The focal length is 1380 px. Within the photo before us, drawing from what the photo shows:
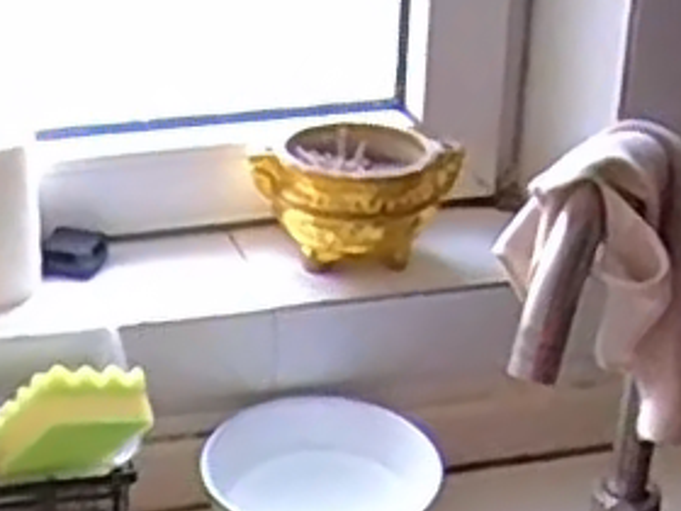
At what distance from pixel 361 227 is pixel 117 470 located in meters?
0.228

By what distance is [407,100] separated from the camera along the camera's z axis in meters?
1.019

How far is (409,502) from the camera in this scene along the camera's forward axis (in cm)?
87.5

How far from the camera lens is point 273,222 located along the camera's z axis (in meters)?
0.954

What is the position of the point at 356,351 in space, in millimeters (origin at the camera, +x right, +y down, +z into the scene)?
(10, 65, 941)

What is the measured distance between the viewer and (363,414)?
903 mm

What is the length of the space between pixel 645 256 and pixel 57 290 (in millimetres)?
436

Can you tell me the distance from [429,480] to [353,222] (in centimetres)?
17.1

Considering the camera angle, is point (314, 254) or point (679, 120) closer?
point (314, 254)

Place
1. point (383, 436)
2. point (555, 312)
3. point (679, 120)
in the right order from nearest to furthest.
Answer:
point (555, 312) < point (383, 436) < point (679, 120)

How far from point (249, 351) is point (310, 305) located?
5.1 centimetres

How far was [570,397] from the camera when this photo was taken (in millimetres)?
976

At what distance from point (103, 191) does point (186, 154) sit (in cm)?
6.7

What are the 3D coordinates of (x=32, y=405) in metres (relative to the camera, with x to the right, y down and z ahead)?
(-0.163, 0.079, 0.724)

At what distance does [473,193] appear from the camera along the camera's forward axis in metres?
1.063

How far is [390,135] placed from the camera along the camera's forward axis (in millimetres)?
961

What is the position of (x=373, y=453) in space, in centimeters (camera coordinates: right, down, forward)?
(2.1, 12.8, 90.1)

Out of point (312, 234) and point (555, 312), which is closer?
point (555, 312)

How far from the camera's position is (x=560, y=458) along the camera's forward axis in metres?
0.977

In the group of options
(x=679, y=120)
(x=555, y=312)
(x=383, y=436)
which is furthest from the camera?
(x=679, y=120)

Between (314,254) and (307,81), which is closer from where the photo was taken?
(314,254)

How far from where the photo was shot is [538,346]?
0.621 metres

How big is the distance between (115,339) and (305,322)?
0.438ft
